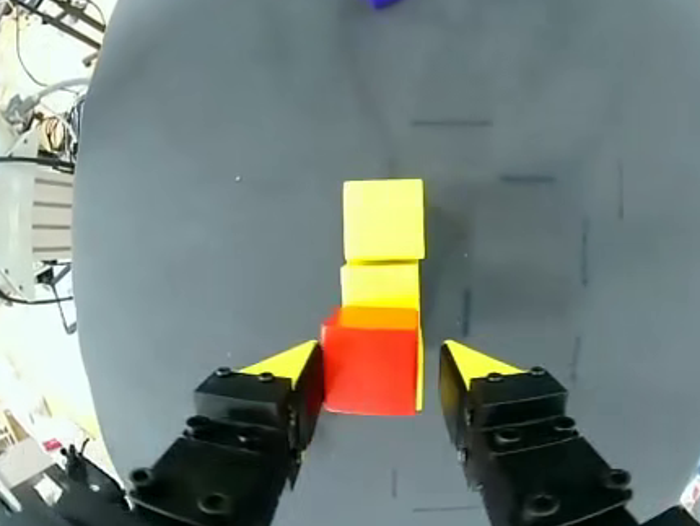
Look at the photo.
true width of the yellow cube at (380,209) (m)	0.029
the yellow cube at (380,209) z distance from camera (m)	0.126
